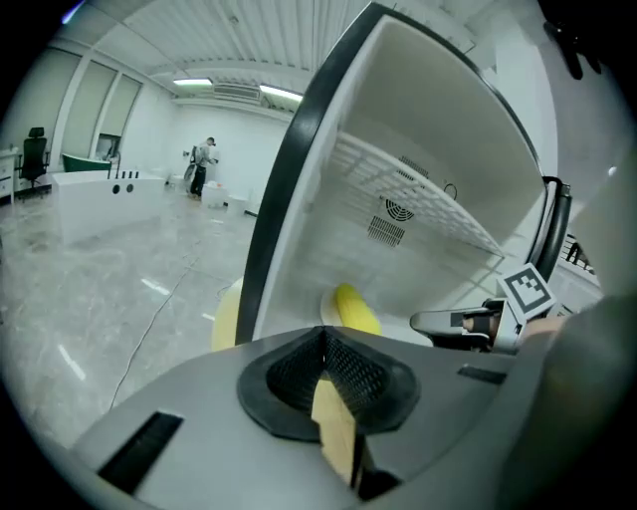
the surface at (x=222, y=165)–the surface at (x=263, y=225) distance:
4233 mm
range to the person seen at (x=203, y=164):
2694 mm
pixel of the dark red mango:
not visible
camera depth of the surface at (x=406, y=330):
322 mm
